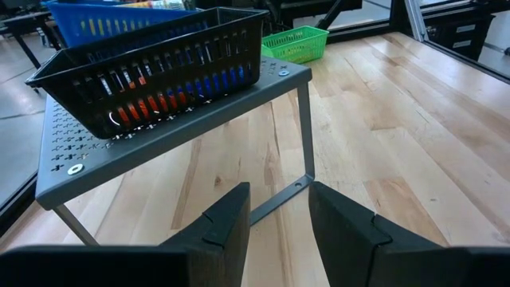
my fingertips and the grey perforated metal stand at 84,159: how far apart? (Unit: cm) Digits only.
13.5
